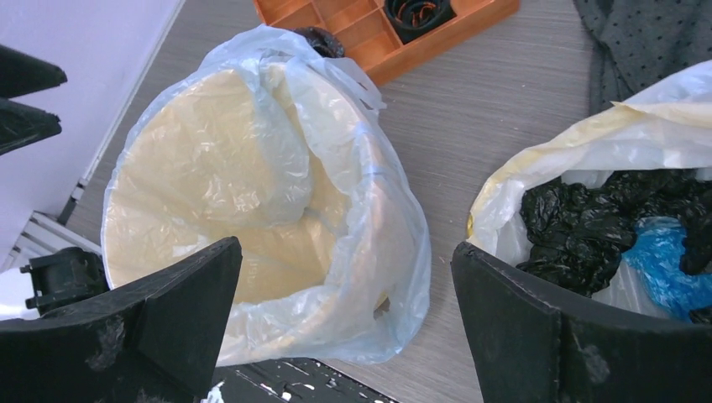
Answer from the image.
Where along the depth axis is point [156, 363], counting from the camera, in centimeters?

about 8.7 cm

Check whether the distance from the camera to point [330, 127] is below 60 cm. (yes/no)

yes

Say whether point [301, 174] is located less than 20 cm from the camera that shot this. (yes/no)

no

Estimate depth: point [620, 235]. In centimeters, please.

about 34.6 cm

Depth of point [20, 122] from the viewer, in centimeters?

about 21.5 cm

